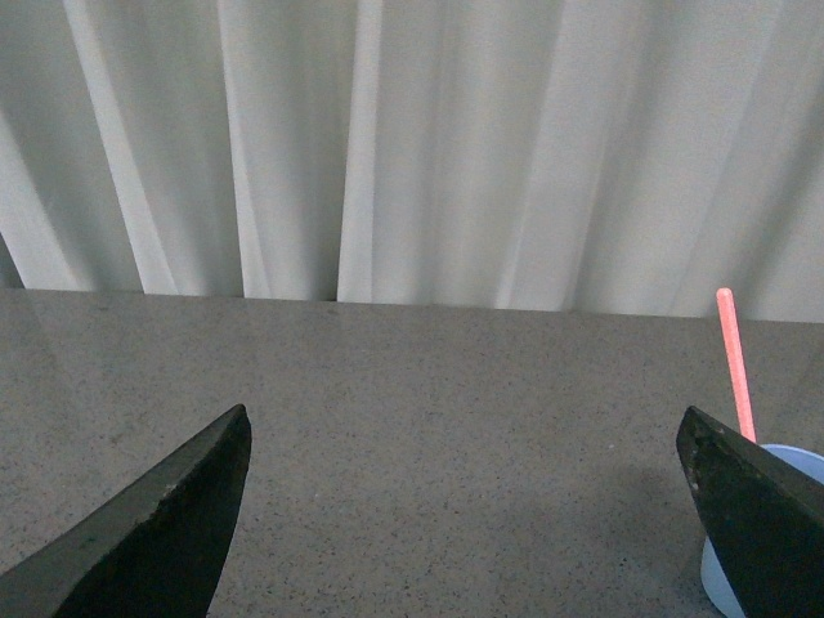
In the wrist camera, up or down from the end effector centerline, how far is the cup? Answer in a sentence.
For the arm to point straight at the cup, its up/down shift in the gripper's own frame is 17.0 cm down.
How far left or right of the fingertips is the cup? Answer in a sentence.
Compared with the fingertips, the cup sits off to the side by 24.2 cm to the right.
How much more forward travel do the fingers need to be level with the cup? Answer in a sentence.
The approach depth from the fingertips to the cup is about 15.8 cm.
